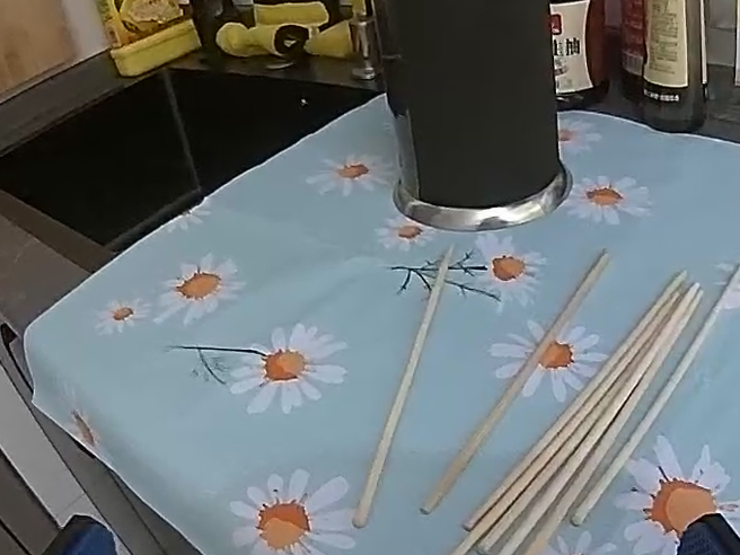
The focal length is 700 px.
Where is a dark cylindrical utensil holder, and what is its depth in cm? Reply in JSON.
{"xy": [460, 7], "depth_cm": 34.5}
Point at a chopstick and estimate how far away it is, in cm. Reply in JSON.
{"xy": [435, 298], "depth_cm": 36.8}
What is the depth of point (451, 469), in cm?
28.2
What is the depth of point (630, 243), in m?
0.39
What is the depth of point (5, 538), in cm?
100.0
